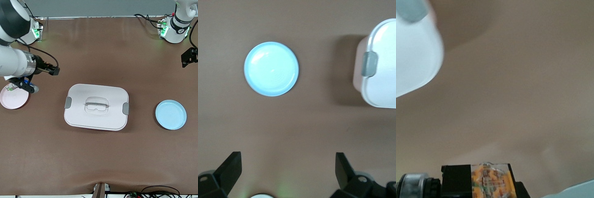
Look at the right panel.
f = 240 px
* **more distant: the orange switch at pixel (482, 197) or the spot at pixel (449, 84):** spot at pixel (449, 84)
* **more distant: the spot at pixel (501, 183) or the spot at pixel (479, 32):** spot at pixel (479, 32)
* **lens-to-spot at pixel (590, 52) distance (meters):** 0.50
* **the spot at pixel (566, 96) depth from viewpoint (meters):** 0.56
